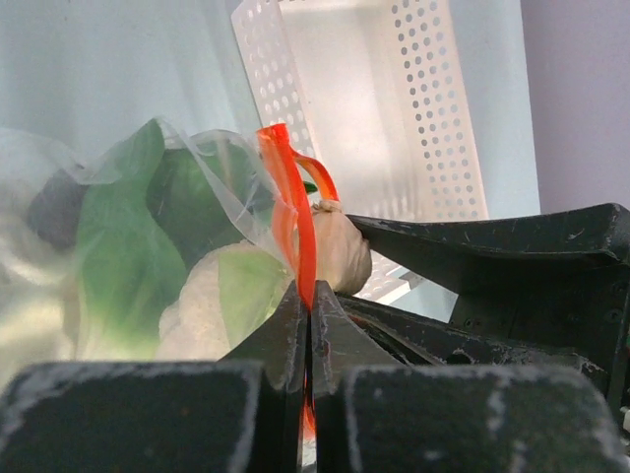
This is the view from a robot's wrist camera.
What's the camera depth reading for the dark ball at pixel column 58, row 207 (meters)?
0.298 m
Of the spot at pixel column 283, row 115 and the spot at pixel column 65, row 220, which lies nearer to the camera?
the spot at pixel column 65, row 220
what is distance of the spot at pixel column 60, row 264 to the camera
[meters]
0.290 m
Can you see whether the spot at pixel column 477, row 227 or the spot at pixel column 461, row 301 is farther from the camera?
the spot at pixel column 461, row 301
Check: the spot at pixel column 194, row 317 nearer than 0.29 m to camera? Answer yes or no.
yes
